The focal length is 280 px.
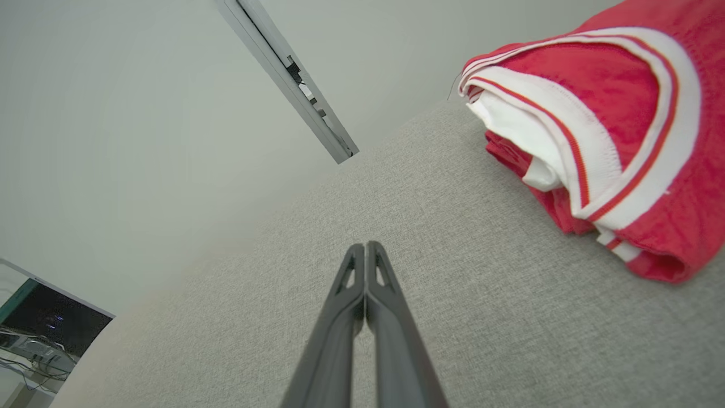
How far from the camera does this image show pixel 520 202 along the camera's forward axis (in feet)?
0.613

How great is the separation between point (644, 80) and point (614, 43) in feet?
0.090

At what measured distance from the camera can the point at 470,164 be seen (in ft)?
0.786

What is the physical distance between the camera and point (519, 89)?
0.549 ft

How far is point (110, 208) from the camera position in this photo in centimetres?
70.3

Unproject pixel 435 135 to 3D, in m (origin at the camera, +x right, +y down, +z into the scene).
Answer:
(0.080, -0.098, 0.311)

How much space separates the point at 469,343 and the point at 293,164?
649 millimetres

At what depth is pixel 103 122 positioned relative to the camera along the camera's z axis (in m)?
0.594

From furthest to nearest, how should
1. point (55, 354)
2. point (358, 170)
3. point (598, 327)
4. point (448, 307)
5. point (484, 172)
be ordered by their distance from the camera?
point (55, 354) → point (358, 170) → point (484, 172) → point (448, 307) → point (598, 327)

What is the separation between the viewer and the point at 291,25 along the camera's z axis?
539 millimetres

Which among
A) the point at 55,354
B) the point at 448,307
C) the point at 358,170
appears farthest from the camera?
the point at 55,354

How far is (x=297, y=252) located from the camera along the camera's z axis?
0.299m

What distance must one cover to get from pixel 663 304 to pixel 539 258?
5.4 centimetres

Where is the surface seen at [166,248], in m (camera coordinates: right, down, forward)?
(-0.569, 0.074, 0.796)

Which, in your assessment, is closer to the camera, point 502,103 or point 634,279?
point 634,279

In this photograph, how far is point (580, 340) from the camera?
0.403ft

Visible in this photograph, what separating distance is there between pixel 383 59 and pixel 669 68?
555 mm

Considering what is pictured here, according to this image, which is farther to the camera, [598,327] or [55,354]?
[55,354]

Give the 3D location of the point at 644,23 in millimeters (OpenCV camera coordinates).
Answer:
(147, -104, 137)

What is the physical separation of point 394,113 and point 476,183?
0.491 meters

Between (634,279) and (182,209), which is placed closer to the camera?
(634,279)

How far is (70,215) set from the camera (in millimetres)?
693

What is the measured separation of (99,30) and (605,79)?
0.784 m
